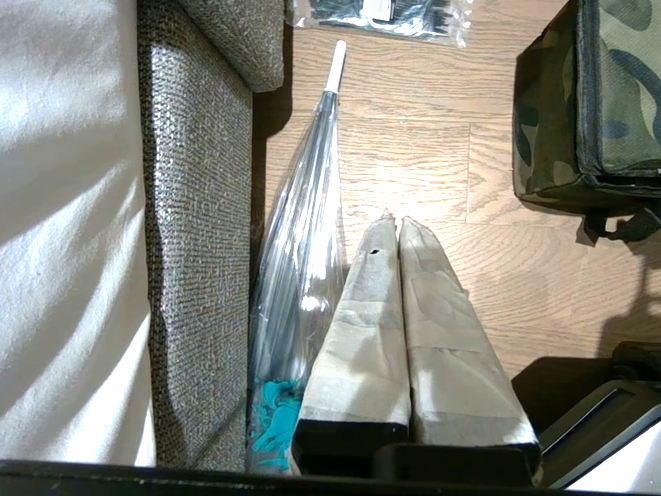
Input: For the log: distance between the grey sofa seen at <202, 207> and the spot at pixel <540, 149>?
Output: ~37.7 centimeters
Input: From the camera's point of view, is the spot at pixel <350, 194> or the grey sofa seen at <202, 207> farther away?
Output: the spot at pixel <350, 194>
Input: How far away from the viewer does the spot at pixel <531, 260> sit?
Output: ~57.4 centimeters
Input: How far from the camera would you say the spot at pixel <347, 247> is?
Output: ~59.4 centimeters
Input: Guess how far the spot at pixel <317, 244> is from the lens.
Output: ~53.6 centimeters
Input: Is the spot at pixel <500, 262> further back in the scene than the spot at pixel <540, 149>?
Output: yes
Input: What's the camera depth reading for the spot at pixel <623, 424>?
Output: ~33.3 centimeters
